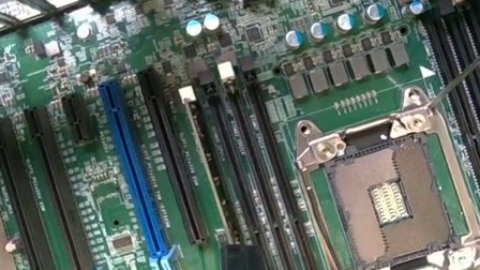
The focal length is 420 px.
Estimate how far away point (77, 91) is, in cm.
22.0
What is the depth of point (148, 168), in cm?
21.7
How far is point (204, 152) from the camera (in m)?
0.196
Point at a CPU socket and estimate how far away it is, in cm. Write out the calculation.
Location: (388, 204)
Opposite edges: (315, 231), (467, 184)
Span in the image = √((467 − 315)² + (231 − 184)²) = 159 px
Real span ≈ 7.8 cm
Depth = focal length × real span ÷ span in the image = 420 × 7.8 ÷ 159 = 20.6 cm
